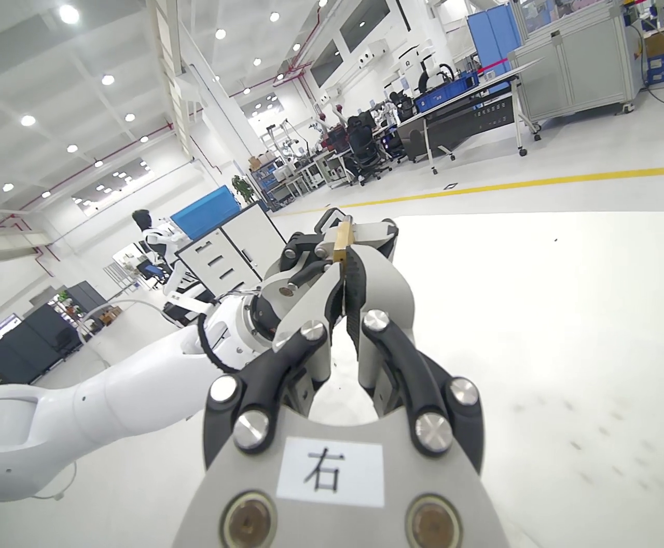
The point at x=443, y=285 has a depth from the camera of 0.411 meters.
The point at x=510, y=509 has a depth from the camera of 0.167 meters.
Subtracting the depth of the point at x=570, y=242 from that of the point at x=512, y=107 gives 1.830 meters.
